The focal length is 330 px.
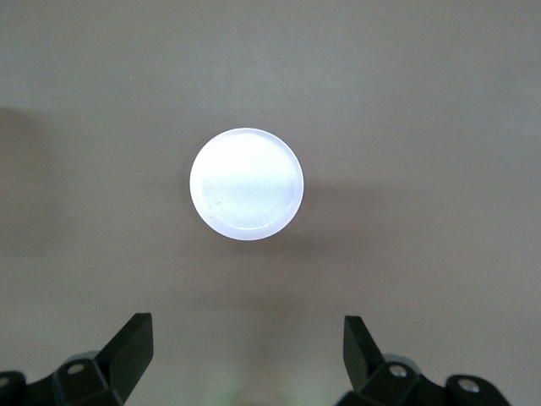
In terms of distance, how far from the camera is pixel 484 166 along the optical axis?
53.8 centimetres

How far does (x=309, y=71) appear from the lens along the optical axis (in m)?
0.509

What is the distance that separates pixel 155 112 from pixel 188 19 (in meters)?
0.151

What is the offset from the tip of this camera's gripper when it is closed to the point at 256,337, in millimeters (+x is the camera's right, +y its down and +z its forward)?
(-20, 191, 452)

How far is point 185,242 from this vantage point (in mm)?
575

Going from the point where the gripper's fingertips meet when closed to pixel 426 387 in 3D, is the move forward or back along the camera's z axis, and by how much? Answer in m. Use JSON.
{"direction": "back", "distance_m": 0.061}

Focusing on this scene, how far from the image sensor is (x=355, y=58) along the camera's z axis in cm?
50.4

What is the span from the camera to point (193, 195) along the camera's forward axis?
1.777ft

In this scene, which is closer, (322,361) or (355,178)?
(355,178)

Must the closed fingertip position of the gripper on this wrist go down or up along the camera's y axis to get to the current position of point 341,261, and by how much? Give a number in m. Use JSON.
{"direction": "down", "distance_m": 0.042}

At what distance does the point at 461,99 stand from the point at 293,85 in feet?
0.880

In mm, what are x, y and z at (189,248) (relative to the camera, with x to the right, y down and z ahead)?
(-146, 77, 578)

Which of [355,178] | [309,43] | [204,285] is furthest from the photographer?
[204,285]

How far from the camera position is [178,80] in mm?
514

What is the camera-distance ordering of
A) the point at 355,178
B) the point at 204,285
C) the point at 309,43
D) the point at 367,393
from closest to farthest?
1. the point at 367,393
2. the point at 309,43
3. the point at 355,178
4. the point at 204,285

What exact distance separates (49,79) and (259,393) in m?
0.674

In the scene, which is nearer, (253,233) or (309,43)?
(309,43)

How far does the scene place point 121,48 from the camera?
1.656 ft

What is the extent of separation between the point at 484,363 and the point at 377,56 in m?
0.598

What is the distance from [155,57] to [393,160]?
16.27 inches

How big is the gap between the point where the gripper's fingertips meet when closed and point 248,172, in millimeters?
395

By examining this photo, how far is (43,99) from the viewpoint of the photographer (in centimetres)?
52.3

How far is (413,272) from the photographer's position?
1.909ft

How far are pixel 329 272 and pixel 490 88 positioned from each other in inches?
15.61

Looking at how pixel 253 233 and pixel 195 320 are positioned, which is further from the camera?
pixel 195 320

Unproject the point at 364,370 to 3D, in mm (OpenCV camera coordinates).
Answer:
(33, 59, 115)

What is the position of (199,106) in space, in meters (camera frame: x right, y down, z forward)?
(-0.118, -0.156, 0.523)
